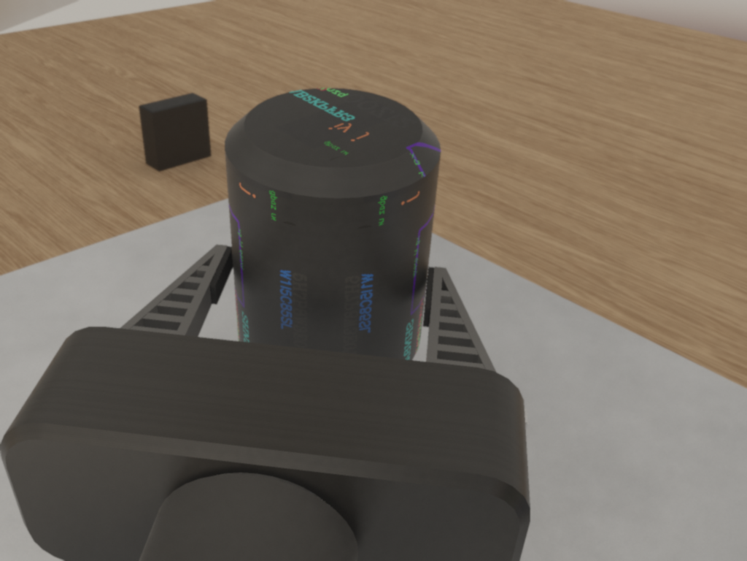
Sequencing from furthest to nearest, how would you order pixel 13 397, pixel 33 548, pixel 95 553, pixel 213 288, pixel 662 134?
pixel 662 134
pixel 13 397
pixel 33 548
pixel 213 288
pixel 95 553

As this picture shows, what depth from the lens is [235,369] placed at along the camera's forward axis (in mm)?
187

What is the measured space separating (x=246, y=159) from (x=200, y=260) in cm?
4.7

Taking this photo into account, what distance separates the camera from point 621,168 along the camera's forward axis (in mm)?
2844

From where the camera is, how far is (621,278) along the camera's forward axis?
2.194 meters

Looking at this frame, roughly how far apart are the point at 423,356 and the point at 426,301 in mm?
175

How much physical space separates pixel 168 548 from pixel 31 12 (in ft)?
15.504

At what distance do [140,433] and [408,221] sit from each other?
9.8 cm

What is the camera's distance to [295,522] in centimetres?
16.0

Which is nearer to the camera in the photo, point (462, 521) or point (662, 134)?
point (462, 521)

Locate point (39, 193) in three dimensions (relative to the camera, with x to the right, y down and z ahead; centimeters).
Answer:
(-105.5, -27.5, 251.6)

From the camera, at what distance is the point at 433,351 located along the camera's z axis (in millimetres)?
226

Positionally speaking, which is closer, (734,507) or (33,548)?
(33,548)

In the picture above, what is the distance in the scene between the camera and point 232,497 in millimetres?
161

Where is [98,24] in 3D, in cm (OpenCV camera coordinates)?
(-146.1, -136.0, 424.4)

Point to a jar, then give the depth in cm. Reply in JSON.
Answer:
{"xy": [332, 221], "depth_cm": 21.9}

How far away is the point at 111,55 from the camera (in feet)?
12.419

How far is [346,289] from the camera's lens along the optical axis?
0.234 meters
